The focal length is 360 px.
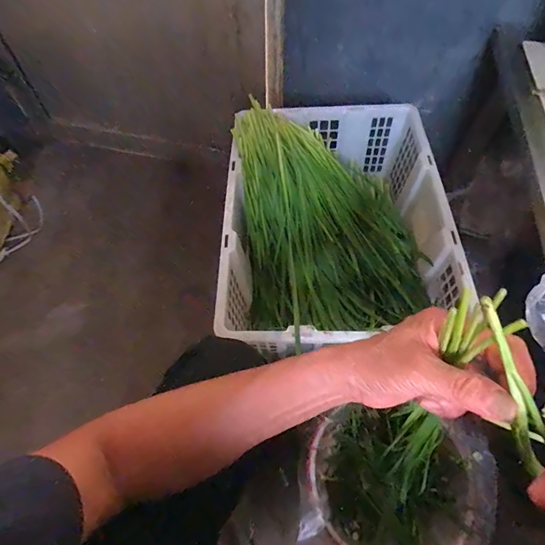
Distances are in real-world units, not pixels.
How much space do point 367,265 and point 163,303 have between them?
25.51 inches

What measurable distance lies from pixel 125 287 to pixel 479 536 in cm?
92.5

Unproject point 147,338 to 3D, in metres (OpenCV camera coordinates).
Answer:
(-0.350, 0.183, 1.013)

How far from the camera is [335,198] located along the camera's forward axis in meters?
0.624

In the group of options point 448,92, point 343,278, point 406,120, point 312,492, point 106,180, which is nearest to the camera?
point 312,492

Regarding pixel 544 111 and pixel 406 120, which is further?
pixel 406 120

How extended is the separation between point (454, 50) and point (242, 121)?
483 mm

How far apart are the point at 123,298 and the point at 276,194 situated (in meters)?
0.628

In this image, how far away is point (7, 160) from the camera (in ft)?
2.840

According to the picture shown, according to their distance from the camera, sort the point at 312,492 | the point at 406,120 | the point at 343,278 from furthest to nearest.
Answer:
the point at 406,120
the point at 343,278
the point at 312,492

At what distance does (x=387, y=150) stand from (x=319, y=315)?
394 millimetres

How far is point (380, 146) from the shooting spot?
2.403 feet

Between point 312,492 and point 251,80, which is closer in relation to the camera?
point 312,492

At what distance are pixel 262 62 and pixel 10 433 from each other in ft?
3.581

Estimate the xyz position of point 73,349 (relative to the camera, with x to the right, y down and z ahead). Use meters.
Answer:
(-0.516, 0.198, 0.940)

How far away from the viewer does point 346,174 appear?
2.163 feet

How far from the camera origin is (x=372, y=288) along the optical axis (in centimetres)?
59.0

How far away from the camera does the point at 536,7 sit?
25.82 inches

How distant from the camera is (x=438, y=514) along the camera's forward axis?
20.59 inches

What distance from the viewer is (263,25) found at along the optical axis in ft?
2.680

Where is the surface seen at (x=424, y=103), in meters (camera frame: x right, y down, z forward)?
(0.341, -0.379, 0.815)

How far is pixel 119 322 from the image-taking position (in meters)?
0.986

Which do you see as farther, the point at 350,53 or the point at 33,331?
the point at 33,331
